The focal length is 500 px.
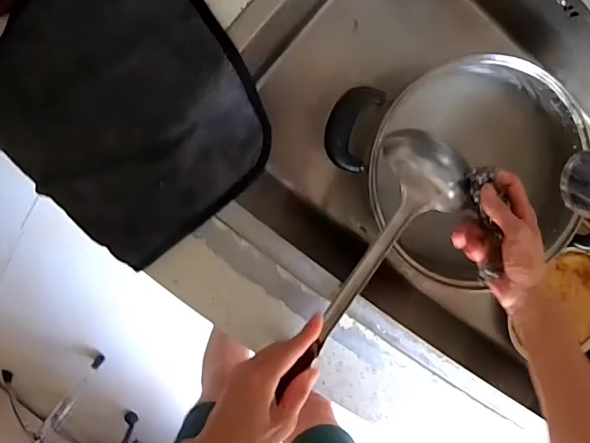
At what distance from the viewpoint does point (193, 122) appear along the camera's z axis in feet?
1.360

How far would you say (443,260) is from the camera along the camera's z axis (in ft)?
2.120

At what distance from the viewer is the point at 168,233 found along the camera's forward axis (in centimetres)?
43.5

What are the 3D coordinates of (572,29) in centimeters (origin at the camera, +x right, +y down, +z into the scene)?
(29.8, -20.9, 45.5)

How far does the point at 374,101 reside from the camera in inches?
18.55

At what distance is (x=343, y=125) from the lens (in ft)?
1.557

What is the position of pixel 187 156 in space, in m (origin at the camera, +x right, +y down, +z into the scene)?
(-0.093, -0.054, 0.419)

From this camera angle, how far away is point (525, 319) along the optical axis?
1.402 feet

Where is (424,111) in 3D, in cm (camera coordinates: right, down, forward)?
(15.7, -13.5, 58.8)

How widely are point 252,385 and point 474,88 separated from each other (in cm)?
42.7

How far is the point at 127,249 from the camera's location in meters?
0.439

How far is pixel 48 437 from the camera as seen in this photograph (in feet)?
3.918

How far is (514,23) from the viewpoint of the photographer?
1.752 ft
